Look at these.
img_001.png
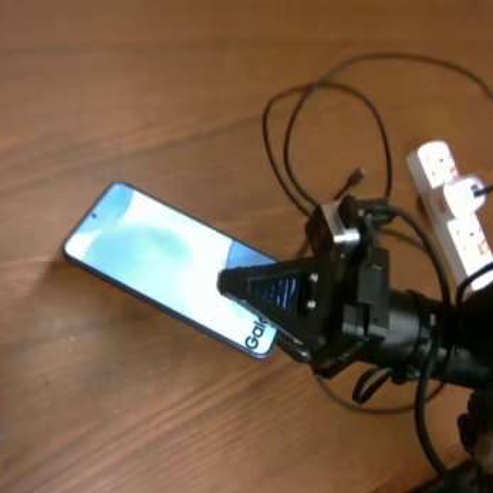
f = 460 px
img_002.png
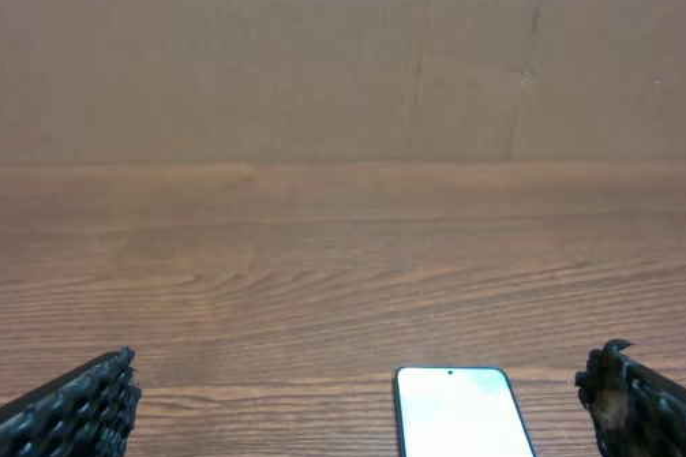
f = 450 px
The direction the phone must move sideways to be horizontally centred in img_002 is left.
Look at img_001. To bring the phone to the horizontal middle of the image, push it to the right.
